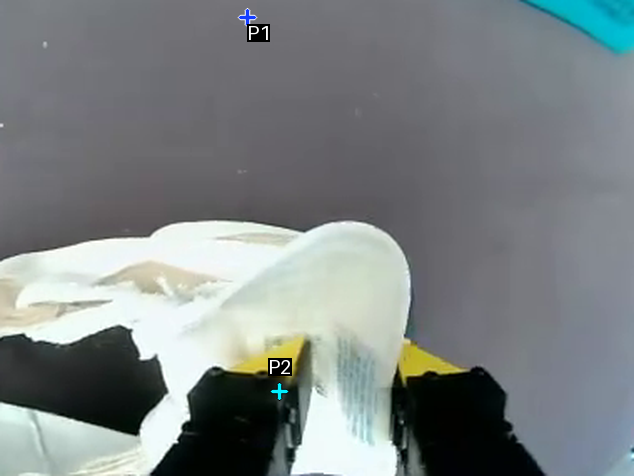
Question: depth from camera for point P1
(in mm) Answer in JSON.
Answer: {"answer_mm": 177}

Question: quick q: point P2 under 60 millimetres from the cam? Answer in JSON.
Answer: {"answer": false}

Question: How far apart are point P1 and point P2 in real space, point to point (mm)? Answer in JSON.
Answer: {"answer_mm": 196}

